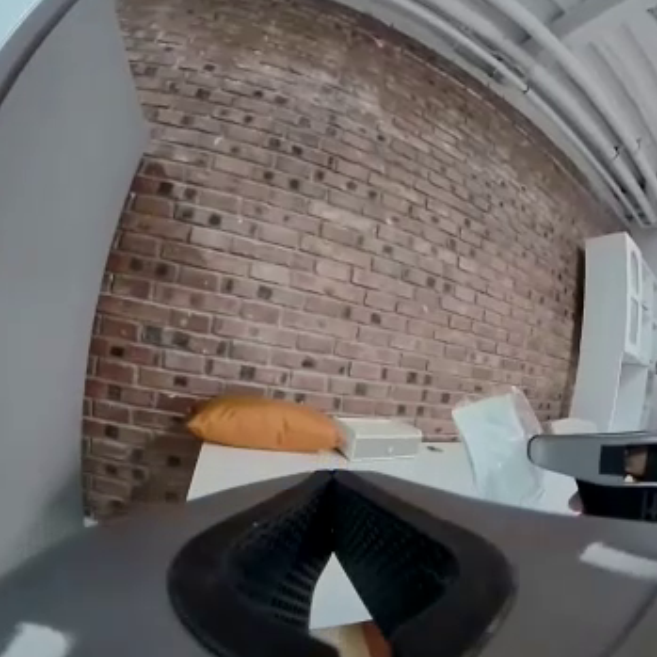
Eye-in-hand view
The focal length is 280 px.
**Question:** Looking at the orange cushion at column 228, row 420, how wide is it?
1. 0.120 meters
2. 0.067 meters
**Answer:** 1

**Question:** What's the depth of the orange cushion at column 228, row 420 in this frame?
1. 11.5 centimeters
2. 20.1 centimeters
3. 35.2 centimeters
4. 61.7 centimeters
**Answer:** 4

